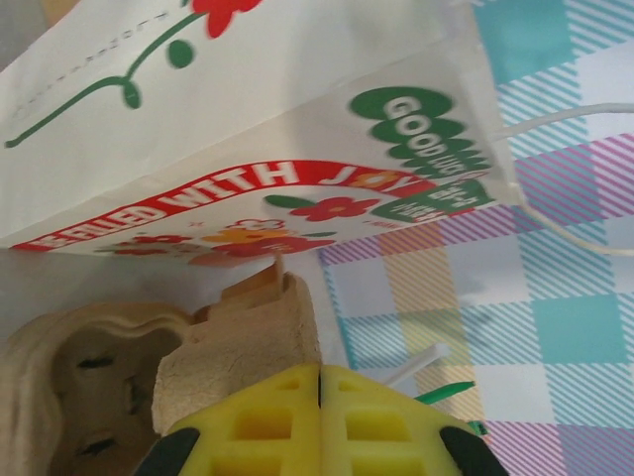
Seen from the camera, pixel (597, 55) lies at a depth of 0.40 m.
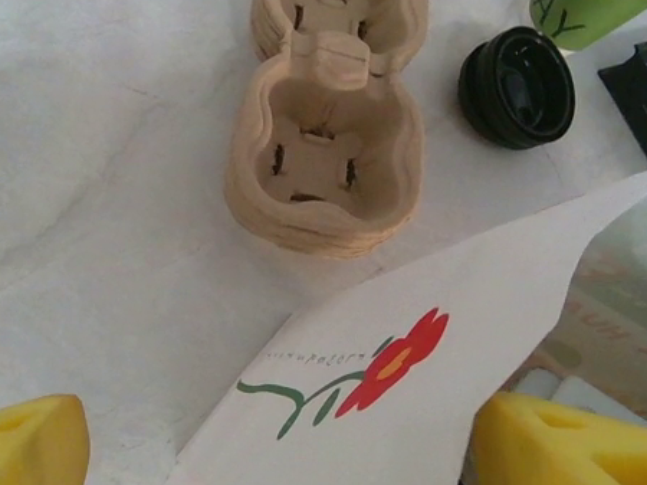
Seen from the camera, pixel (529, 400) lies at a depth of 0.09 m.
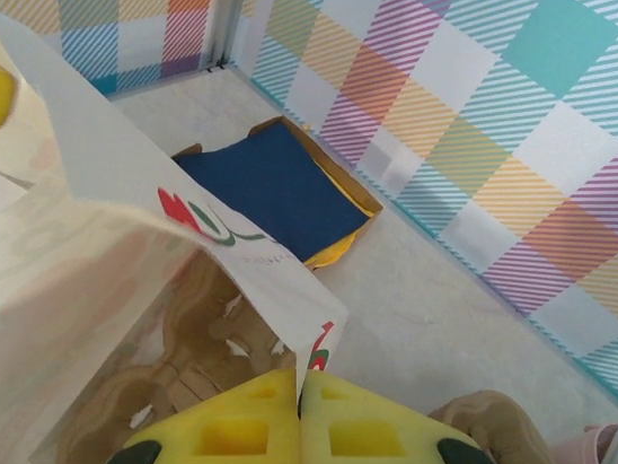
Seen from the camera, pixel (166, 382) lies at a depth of 0.32 m.
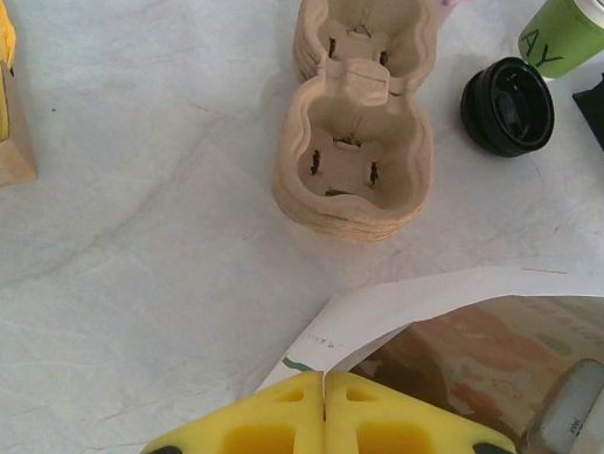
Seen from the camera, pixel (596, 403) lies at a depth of 0.15 m.
